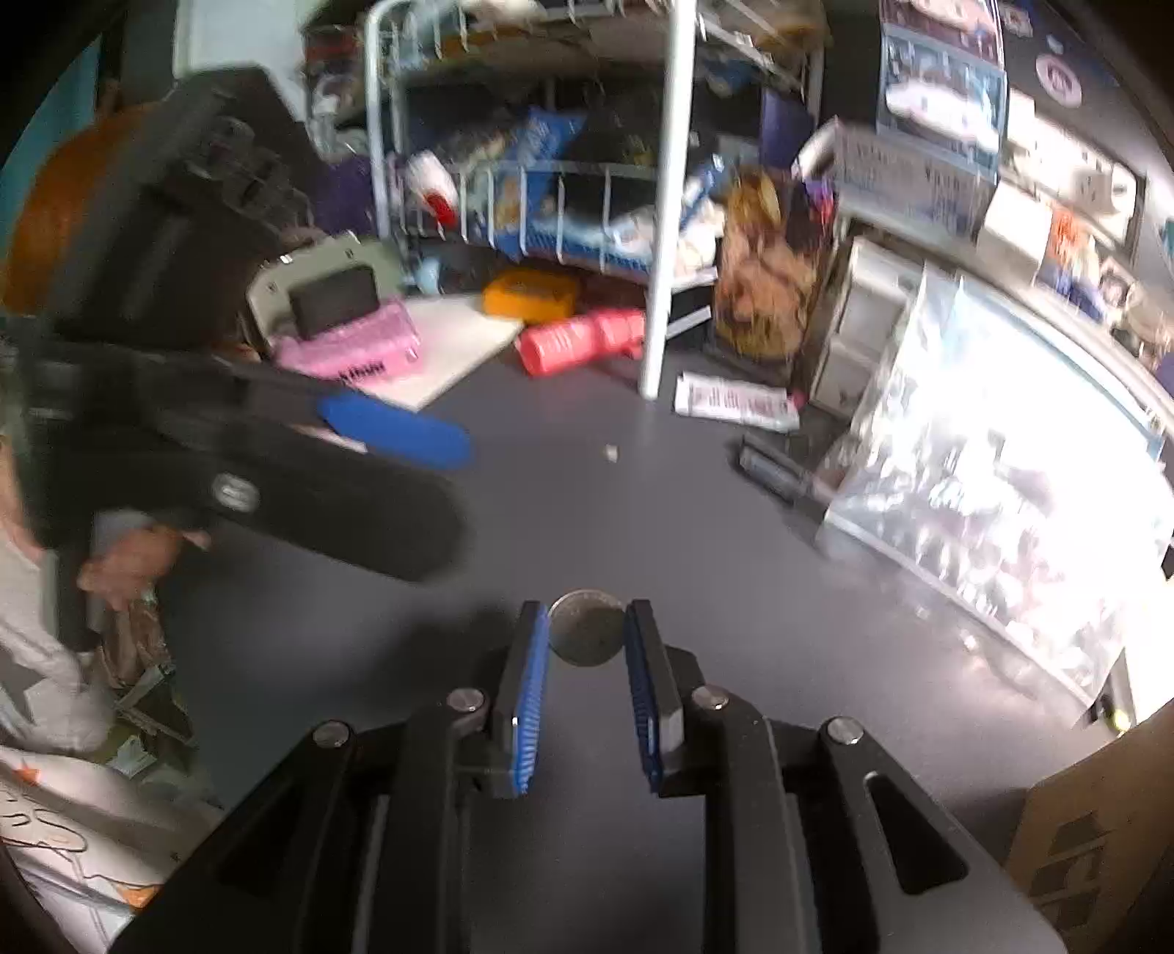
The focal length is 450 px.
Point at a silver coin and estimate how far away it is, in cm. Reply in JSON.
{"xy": [588, 628], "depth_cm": 13.1}
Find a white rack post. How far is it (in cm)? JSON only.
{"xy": [665, 221], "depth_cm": 20.8}
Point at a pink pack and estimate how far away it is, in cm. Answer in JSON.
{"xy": [353, 353], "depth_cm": 27.3}
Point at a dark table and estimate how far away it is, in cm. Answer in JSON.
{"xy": [661, 514], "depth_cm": 22.1}
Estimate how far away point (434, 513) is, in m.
0.07
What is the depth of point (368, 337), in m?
0.28
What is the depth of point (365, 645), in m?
0.17
